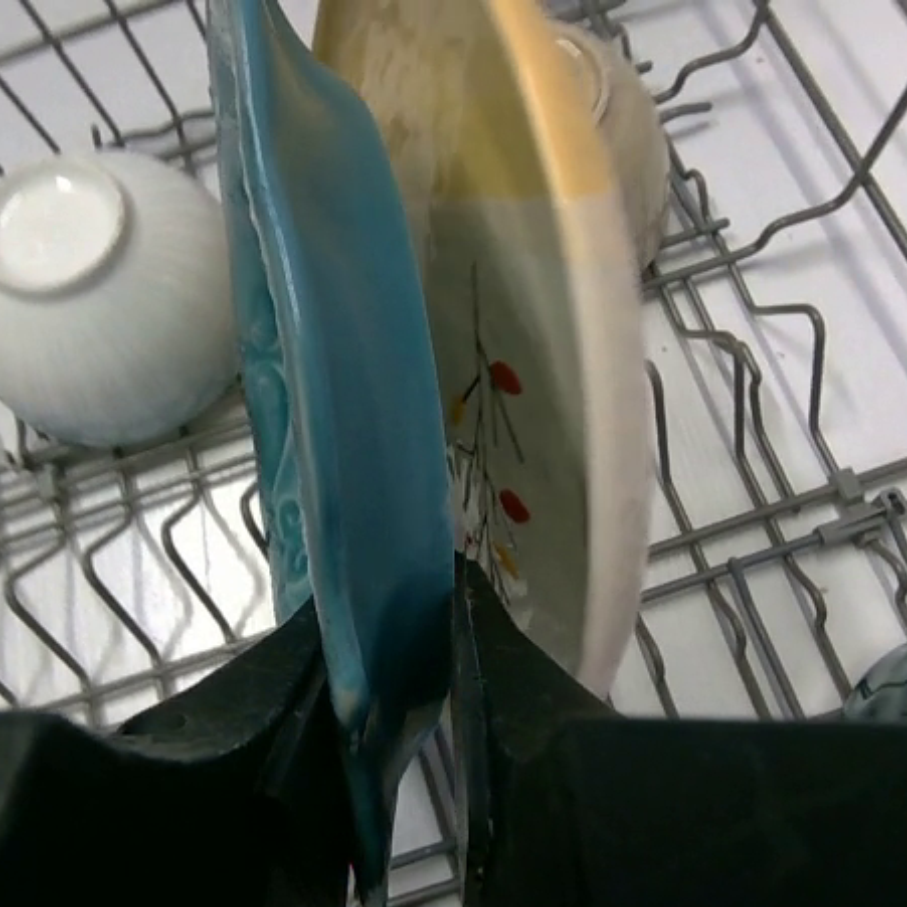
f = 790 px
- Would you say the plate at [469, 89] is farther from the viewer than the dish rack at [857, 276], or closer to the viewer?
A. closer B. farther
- A
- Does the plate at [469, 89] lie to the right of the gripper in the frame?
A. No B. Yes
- B
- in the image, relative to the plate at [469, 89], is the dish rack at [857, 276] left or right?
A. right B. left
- A
